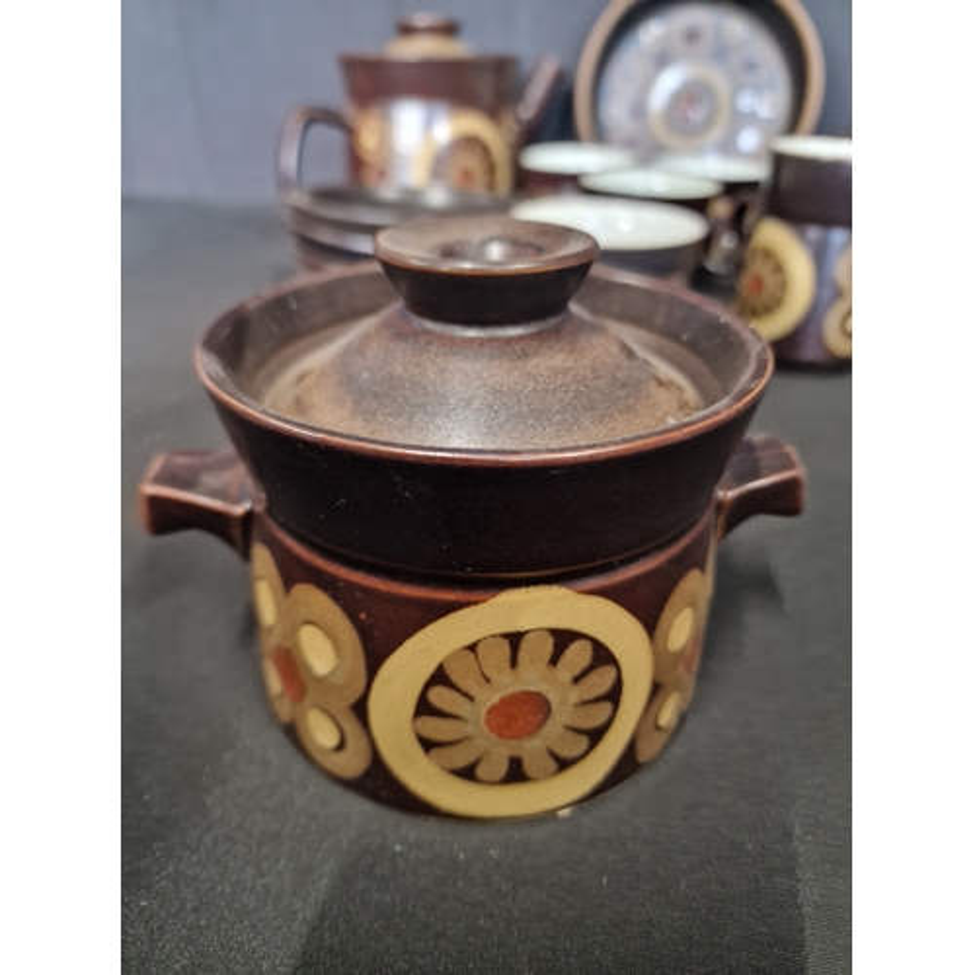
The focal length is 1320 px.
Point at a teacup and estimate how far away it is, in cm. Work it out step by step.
Location: (804, 254)
Edge pixels: (798, 363), (810, 137)
Apparent size = √((810 − 798)² + (363 − 137)²) = 226 px
Actual size ≈ 8.3 cm
Depth = focal length × actual size / apparent size = 1320 × 8.3 / 226 = 48.5 cm
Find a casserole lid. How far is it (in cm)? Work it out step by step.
Location: (480, 350)
Edge pixels: (281, 350), (710, 396)
Apparent size = √((710 − 281)² + (396 − 350)²) = 431 px
Actual size ≈ 9.4 cm
Depth = focal length × actual size / apparent size = 1320 × 9.4 / 431 = 28.8 cm
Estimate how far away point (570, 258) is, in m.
0.280
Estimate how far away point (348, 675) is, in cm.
28.4
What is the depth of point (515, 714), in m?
0.282
